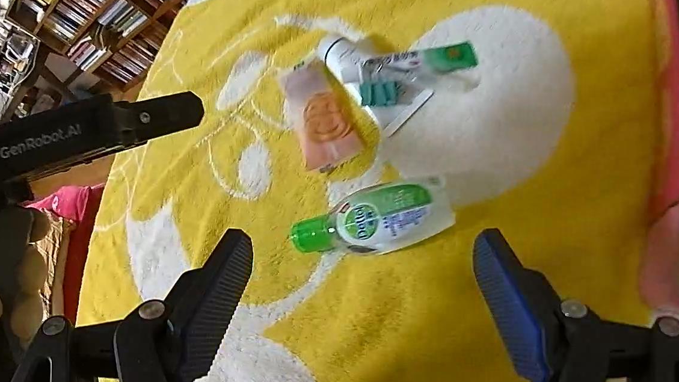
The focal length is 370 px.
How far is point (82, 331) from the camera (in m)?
0.06
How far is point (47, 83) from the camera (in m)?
1.71
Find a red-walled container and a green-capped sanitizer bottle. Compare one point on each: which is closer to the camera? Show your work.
Red-walled container: at (664, 100), depth: about 15.2 cm
Green-capped sanitizer bottle: at (388, 215), depth: about 20.5 cm
Compare the depths: 15.2 < 20.5
Closer to the camera: red-walled container
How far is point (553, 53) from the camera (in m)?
0.22
